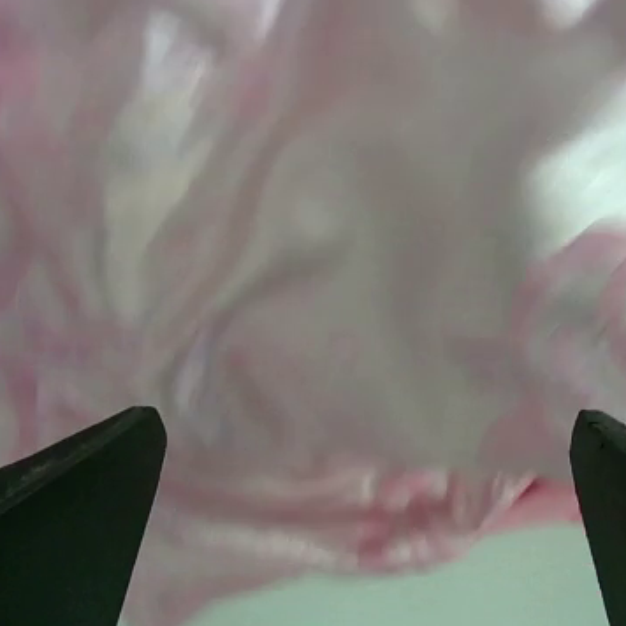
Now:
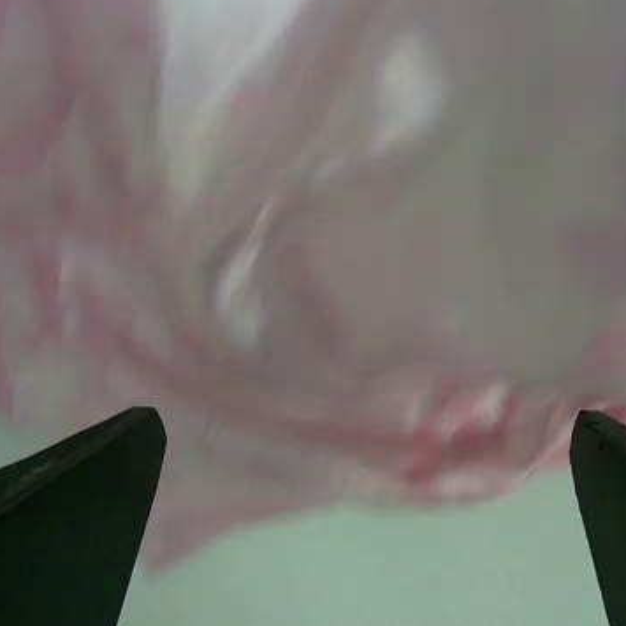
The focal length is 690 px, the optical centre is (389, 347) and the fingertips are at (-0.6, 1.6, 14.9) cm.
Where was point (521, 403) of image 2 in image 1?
[461, 476]
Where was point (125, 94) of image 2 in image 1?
[76, 237]
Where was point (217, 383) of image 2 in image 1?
[183, 475]
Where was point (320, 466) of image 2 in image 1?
[285, 541]
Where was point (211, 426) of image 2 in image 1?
[180, 517]
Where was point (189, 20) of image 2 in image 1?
[121, 173]
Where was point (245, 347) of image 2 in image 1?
[205, 441]
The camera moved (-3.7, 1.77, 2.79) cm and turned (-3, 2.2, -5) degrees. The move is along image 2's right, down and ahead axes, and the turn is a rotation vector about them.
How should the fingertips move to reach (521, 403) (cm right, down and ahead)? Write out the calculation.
Same point in image 1: (461, 476)
Lens distortion: small
Corrected for the turn = (461, 476) rotated by (3, -2.2, 5) degrees = (424, 443)
Disparity in x = 424 - 521 = -97 px
Pixels from centre = 424 - 389 = 35 px
Depth = (focal length * move right - pixels from centre * move ahead) / disparity = (690 * (-3.7) - 35 * 2.79) / (-97) = (-2553 - 97.65) / (-97) = -2650.65 / (-97) = 27.3 cm
Right of the camera = (x - centre x) * depth / focal length = (521 - 389) * 27.3 / 690 = 5.2 cm
Down from the camera = (y - centre y) * depth / focal length = (403 - 347) * 27.3 / 690 = 2.2 cm
From the fingertips = (right, down, depth) - fingertips = (5.2, 2.2, 27.3) - (-0.6, 1.6, 14.9) = (5.8, 0.6, 12.4) cm
Is that point where the fingertips would close? no
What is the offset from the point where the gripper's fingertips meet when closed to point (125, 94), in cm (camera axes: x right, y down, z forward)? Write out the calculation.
Same point in image 1: (76, 237)
Lens distortion: small
Corrected for the turn = (76, 237) rotated by (3, -2.2, 5) degrees = (53, 168)
Disparity in y = 168 - 94 = 74 px
Pixels from centre = 168 - 347 = -179 px
Depth = (focal length * move down - pixels from centre * move ahead) / disparity = (690 * 1.77 - (-179) * 2.79) / 74 = (1221.3 - (-499.41)) / 74 = 1720.71 / 74 = 23.3 cm
Right of the camera ~ -9.0 cm
Down from the camera ~ -8.6 cm
From the fingertips = (right, down, depth) - fingertips = (-9.0, -8.6, 23.3) - (-0.6, 1.6, 14.9) = (-8.4, -10.2, 8.4) cm
Is that point where the fingertips would close? no
